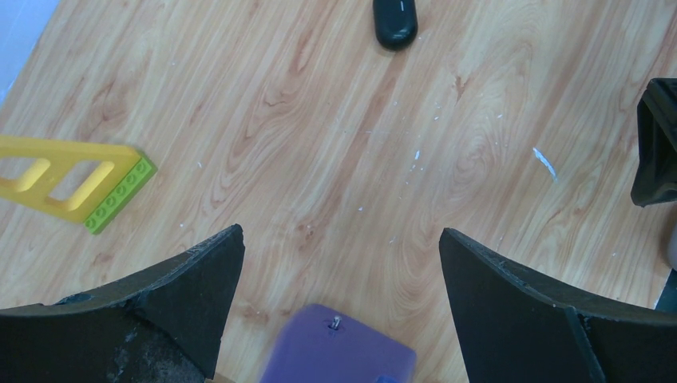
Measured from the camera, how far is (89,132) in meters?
0.393

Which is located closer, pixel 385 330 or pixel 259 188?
pixel 385 330

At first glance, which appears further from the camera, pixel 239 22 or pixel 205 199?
pixel 239 22

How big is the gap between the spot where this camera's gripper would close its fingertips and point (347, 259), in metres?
0.166

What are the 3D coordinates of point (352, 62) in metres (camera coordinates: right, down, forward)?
(0.008, -0.130, 0.339)

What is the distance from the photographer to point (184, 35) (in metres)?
0.387

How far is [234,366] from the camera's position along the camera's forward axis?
0.316 metres

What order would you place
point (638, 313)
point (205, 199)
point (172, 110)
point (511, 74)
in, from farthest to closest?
point (172, 110) > point (205, 199) > point (511, 74) > point (638, 313)

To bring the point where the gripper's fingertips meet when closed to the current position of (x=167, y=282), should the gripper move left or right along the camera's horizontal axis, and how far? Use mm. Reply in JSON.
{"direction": "left", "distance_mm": 42}

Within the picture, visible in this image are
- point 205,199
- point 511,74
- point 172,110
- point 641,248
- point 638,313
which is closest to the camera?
point 638,313

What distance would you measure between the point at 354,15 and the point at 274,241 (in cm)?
23.9

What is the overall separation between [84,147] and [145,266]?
12.7 cm

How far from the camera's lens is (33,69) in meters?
0.425

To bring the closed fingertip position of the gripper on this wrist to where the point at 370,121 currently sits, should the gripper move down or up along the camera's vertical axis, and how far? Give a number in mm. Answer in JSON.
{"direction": "up", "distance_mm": 86}

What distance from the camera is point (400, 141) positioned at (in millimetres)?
317

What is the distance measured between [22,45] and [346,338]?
0.522 meters

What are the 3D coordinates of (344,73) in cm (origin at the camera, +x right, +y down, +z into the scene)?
(0.0, -11.9, 33.9)

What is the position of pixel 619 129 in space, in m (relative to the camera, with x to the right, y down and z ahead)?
(0.226, -0.054, 0.281)

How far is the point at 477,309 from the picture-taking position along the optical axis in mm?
108

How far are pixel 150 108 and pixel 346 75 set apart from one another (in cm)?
22.2

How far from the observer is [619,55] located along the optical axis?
0.952 feet

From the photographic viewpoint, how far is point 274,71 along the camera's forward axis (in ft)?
1.167

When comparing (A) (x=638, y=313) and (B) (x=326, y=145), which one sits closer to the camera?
(A) (x=638, y=313)

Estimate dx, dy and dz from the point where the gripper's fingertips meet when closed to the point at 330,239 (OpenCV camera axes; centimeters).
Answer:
(-1.2, 2.4, 16.7)

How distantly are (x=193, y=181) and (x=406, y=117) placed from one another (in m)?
0.223

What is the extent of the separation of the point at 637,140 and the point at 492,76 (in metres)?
0.127

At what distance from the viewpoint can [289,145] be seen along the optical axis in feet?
1.113
